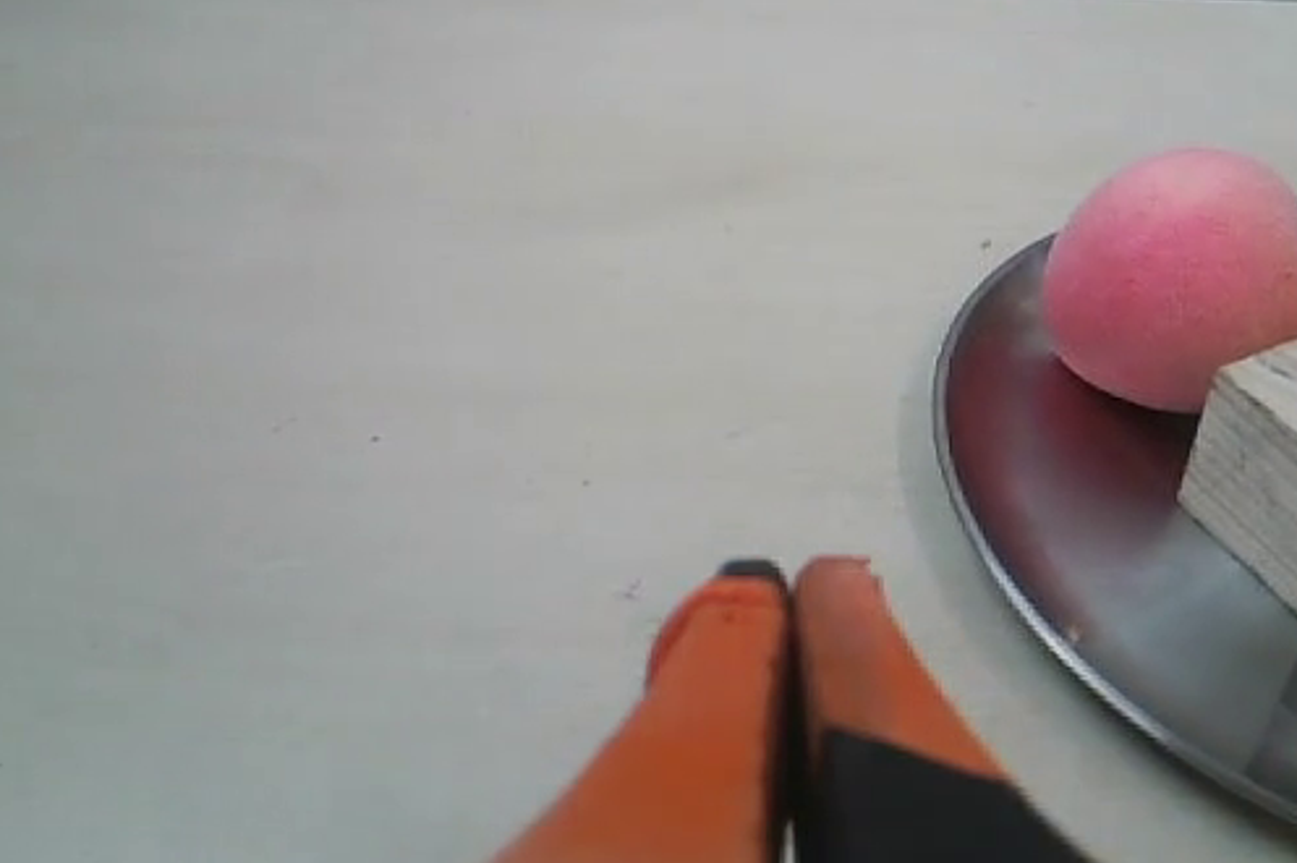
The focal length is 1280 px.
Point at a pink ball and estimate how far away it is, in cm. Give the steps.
Position in the image: (1180, 273)
Edge pixels: (1061, 359), (1295, 195)
Size in the image = √((1295 - 1061)² + (359 - 195)²) = 286 px
Real size ≈ 8.3 cm
Depth = focal length × real size / size in the image = 1280 × 8.3 / 286 = 37.1 cm
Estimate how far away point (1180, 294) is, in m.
0.367
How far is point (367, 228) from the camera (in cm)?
48.0
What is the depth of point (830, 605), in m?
0.104
